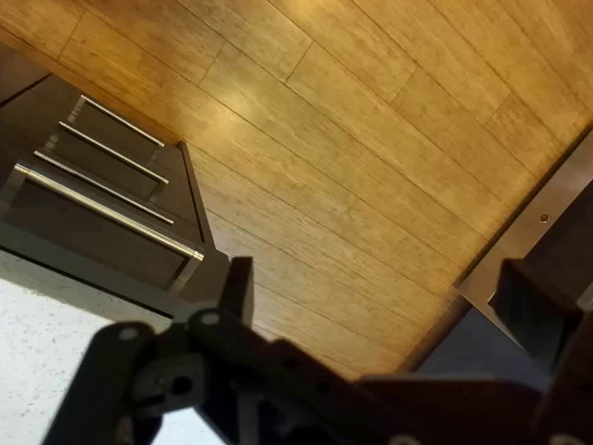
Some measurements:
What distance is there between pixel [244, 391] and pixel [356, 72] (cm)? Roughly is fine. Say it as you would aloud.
one hundred twenty-five centimetres

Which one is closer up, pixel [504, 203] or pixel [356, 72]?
pixel [356, 72]

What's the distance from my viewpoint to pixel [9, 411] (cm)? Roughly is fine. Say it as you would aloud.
thirty-four centimetres

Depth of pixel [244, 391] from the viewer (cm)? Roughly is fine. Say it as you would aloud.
nine centimetres

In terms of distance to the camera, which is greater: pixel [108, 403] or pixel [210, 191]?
pixel [210, 191]

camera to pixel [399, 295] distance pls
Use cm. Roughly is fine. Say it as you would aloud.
one hundred sixty-two centimetres

